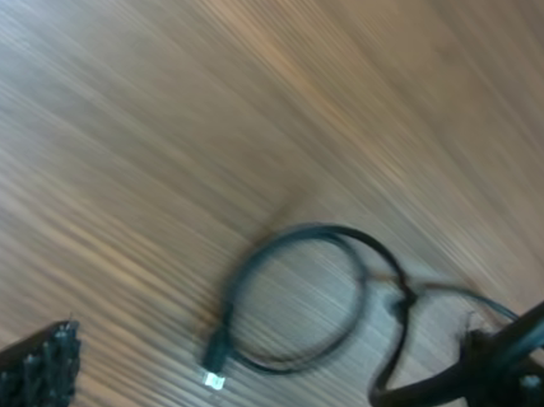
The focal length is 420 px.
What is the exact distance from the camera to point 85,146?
0.219 metres

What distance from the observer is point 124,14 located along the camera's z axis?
0.207m

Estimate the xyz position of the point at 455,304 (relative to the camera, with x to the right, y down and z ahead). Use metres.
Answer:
(0.150, 0.083, 0.335)

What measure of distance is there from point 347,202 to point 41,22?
0.200 m

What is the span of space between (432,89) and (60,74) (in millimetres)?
222

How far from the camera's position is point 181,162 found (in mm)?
236

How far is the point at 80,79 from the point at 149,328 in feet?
0.499

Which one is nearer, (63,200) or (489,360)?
(489,360)

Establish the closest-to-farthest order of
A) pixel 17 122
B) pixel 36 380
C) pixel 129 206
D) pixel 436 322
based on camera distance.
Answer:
pixel 36 380 → pixel 17 122 → pixel 129 206 → pixel 436 322

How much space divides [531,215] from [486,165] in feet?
0.234

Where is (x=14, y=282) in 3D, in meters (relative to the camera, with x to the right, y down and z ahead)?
(-0.142, 0.044, 0.228)

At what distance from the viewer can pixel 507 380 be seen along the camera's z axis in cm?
7.7

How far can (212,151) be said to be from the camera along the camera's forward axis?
24.0 centimetres

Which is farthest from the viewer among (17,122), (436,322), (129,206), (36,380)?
(436,322)

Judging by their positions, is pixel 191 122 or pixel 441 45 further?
pixel 441 45

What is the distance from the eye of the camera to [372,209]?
0.284m

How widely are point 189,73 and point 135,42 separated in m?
0.030

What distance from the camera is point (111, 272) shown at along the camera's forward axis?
0.795 feet

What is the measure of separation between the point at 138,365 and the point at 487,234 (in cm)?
27.4

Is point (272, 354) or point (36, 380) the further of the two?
point (272, 354)

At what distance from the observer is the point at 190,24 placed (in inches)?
8.54

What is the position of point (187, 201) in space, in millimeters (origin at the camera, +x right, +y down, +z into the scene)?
(-49, -1, 244)

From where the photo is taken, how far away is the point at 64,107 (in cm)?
21.0
